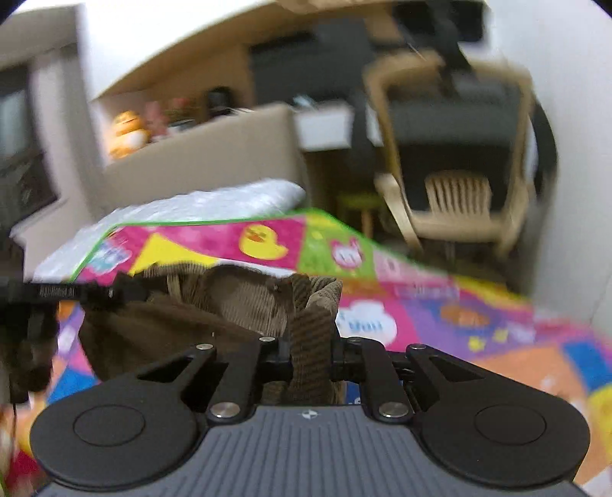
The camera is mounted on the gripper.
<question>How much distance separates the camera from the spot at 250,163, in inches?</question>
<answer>47.1</answer>
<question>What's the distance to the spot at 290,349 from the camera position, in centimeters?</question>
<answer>9.6</answer>
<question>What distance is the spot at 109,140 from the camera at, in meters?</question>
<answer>1.522</answer>
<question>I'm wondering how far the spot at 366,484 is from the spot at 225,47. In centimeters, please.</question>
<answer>192.8</answer>
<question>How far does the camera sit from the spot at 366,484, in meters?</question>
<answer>0.035</answer>
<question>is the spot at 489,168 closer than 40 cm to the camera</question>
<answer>no</answer>
